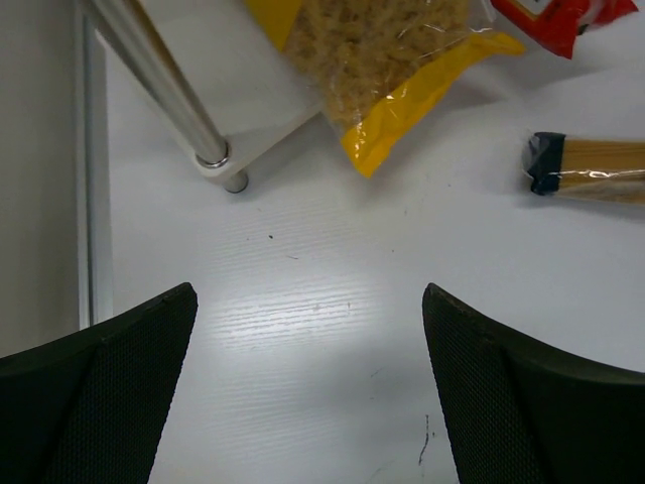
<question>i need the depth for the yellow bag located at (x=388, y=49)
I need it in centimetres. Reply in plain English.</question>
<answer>The camera sees the yellow bag located at (x=388, y=49) at a depth of 30 centimetres.</answer>
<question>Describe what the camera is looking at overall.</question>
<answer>The camera looks down at a white surface with dark scuffs and specks on it. Packaged pasta in a clear and yellow bag, a bundle of spaghetti and part of a red packet lie towards the top and right. A white rack with a metal post stands at the upper left, and black gripper parts show at the bottom.</answer>
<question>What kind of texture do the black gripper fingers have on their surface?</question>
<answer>A fine, grid-like texture</answer>
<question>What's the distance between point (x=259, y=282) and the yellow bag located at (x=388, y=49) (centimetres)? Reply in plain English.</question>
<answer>The distance separating point (x=259, y=282) and the yellow bag located at (x=388, y=49) is roughly 22 centimetres.</answer>
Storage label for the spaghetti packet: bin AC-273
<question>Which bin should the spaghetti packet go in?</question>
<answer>Bin AC-273</answer>
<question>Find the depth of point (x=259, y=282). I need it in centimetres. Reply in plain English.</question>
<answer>In camera coordinates, point (x=259, y=282) has a depth of 37 centimetres.</answer>
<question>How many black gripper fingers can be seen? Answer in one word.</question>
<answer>Two</answer>
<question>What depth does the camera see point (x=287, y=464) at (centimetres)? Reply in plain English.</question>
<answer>From the viewpoint of this photo, point (x=287, y=464) is 33 centimetres away.</answer>
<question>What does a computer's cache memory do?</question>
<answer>It keeps frequently used data close to the processor so it can be reached quickly.</answer>
